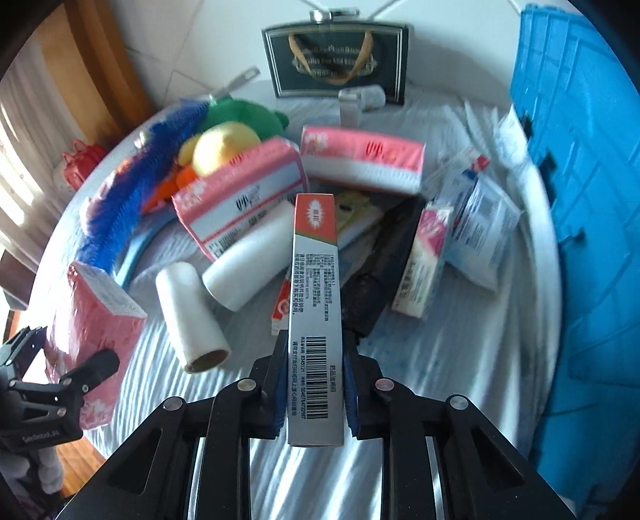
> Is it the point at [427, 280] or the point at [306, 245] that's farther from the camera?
It would be the point at [427, 280].
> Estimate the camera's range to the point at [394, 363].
The camera is 18.7 cm from the point at [394, 363].
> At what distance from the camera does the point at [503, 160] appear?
It's roughly 26.3 cm from the lens.
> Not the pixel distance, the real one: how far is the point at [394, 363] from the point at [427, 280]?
Somewhere around 7.3 cm.
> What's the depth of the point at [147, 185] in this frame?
Maybe 23.7 cm.
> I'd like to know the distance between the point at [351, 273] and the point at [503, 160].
Around 30.6 cm.
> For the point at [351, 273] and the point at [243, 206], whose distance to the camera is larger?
Probably the point at [351, 273].
